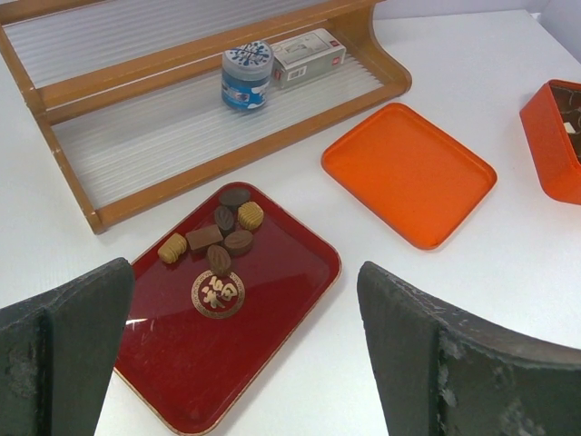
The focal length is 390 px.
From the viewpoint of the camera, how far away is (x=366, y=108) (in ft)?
1.914

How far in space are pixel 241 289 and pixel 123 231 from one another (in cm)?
14.8

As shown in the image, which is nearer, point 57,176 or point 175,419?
point 175,419

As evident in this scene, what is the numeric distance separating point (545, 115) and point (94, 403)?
2.198ft

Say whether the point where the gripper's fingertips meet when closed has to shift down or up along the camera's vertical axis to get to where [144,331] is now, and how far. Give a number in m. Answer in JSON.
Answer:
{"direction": "down", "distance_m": 0.093}

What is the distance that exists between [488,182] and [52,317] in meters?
0.575

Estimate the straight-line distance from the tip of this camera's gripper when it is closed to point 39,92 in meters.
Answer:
0.277

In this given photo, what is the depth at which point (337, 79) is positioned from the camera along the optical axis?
61.4cm

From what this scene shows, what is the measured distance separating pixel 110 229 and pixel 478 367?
42.5 cm

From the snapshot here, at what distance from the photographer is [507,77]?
69.4 cm

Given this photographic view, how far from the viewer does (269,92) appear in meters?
0.574

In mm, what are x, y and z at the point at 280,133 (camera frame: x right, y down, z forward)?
(-14, -112, 520)

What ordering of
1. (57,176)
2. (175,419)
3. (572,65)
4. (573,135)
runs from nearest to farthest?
(175,419)
(57,176)
(573,135)
(572,65)

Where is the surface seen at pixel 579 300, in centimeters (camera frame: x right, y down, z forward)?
(33.8, 9.7, 48.4)

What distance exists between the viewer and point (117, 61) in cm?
35.3

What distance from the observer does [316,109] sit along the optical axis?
1.878ft

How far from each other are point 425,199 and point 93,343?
478 millimetres

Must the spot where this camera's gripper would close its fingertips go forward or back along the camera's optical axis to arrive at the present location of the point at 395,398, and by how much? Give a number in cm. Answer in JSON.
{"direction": "back", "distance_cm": 3.9}

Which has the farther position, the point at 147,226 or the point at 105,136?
the point at 105,136

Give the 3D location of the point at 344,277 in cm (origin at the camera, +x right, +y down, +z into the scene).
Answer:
(5.9, 6.7, 44.6)

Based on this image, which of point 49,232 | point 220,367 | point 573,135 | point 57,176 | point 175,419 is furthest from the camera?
point 573,135

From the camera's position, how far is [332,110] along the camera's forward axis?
558 millimetres

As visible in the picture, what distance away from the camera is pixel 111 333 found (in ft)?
0.400

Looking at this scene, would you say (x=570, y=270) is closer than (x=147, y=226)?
No

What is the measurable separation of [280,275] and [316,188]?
0.131 m

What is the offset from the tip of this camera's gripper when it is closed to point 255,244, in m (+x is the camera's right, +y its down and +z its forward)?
(-0.023, 0.012, 0.297)

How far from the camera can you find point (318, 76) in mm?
602
